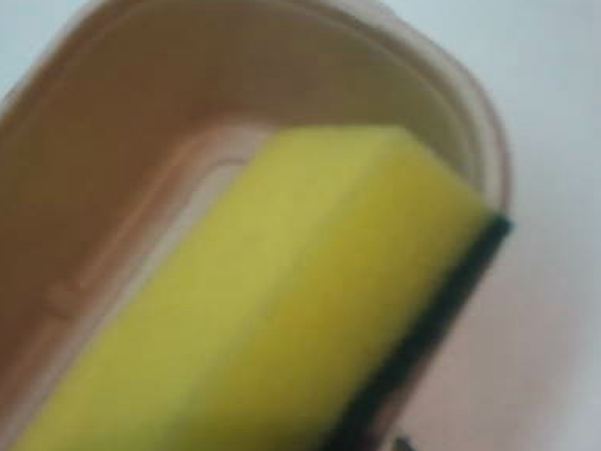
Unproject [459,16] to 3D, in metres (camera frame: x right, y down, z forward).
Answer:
(0.048, -0.063, 0.214)

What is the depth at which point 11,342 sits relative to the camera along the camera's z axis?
17.9 centimetres

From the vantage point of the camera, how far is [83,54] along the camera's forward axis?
0.176 m

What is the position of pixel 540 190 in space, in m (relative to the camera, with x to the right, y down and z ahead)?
(0.064, -0.010, 0.194)

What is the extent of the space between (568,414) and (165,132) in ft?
0.412

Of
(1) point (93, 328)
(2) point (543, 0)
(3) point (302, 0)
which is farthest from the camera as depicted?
(2) point (543, 0)

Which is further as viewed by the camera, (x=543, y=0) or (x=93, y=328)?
(x=543, y=0)

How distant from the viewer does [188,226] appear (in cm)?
19.5

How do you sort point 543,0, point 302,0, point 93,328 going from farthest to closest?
point 543,0
point 93,328
point 302,0

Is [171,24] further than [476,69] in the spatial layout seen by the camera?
No

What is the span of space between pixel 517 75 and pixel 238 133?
81 millimetres

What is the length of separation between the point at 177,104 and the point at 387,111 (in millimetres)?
59

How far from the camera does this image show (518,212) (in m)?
0.192

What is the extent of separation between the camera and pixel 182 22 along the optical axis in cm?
17.7

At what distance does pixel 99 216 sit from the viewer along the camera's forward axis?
7.64 inches

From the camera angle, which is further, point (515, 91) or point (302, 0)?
point (515, 91)

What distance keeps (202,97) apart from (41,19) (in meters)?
0.076

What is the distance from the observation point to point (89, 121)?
0.184 metres

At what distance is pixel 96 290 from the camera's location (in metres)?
0.193

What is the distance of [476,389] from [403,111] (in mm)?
70

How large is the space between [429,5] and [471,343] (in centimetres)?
10.2

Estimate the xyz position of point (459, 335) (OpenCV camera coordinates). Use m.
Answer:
(0.040, 0.028, 0.183)

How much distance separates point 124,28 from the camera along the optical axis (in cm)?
17.7
